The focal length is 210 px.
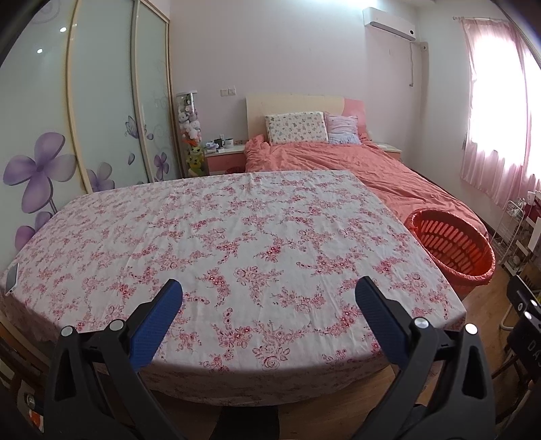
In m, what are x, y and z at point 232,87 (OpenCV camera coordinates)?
(-0.419, -1.535, 2.022)

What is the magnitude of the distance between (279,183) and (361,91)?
2.506 m

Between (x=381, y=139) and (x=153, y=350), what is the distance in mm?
3202

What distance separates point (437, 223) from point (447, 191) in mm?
2608

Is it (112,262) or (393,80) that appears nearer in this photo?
(112,262)

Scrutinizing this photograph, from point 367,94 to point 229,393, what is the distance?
10.006 ft

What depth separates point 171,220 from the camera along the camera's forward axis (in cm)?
43.4

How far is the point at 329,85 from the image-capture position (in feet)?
6.861

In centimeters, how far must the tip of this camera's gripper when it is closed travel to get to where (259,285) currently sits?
16.2

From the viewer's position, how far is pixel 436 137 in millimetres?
2094

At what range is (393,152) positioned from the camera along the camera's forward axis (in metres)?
2.219

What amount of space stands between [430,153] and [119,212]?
3492 millimetres

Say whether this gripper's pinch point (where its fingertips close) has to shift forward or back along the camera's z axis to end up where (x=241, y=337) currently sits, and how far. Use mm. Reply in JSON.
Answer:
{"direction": "forward", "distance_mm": 84}

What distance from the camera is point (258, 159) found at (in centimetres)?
165.3

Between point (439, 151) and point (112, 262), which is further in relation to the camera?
point (439, 151)

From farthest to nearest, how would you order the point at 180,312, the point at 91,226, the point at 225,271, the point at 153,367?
the point at 91,226 > the point at 225,271 > the point at 180,312 > the point at 153,367

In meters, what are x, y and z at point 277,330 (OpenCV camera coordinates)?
(0.010, 0.128, 0.222)

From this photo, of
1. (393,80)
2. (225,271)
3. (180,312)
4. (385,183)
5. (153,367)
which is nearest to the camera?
(153,367)

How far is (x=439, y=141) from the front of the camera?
2071 mm

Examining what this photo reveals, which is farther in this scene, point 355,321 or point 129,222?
point 129,222

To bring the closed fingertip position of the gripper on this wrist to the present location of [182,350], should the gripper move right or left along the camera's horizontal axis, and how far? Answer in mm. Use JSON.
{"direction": "left", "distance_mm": 101}

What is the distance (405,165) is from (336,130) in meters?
1.535

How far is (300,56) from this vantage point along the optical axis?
1879 mm

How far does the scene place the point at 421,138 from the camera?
2403 mm

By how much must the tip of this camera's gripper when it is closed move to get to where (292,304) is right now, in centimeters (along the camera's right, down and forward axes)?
(3.0, 7.3, 12.3)

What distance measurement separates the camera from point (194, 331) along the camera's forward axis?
21.7cm

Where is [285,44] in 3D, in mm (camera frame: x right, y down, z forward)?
(186, -2064, 1781)
